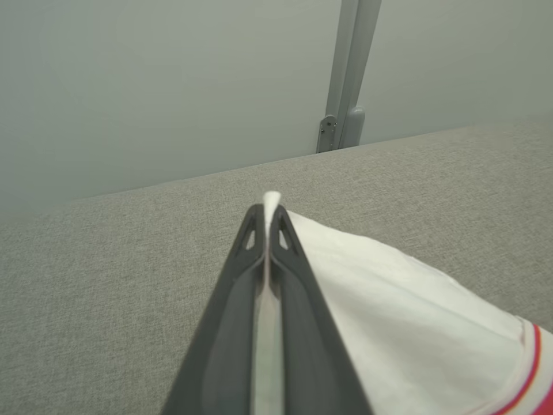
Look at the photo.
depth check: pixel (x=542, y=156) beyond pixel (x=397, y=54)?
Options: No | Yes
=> No
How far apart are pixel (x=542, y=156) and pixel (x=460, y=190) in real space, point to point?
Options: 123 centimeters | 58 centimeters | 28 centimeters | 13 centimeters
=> 13 centimeters
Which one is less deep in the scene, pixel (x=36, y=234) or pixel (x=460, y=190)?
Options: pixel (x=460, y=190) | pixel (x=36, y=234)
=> pixel (x=36, y=234)
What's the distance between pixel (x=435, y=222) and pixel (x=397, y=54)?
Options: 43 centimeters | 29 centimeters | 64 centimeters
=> 43 centimeters
